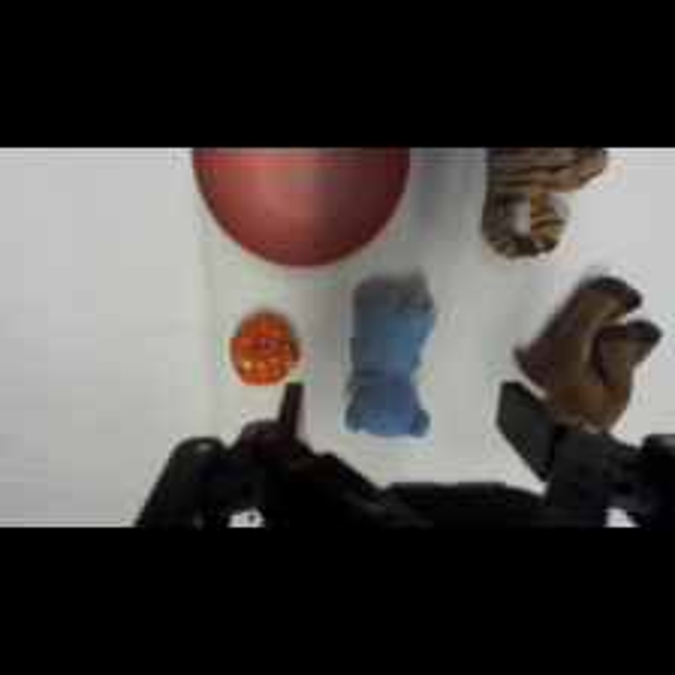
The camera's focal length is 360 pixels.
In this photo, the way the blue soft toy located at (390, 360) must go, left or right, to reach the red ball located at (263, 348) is left.
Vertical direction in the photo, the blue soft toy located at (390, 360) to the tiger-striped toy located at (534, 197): up.
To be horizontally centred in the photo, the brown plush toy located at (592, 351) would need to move left.
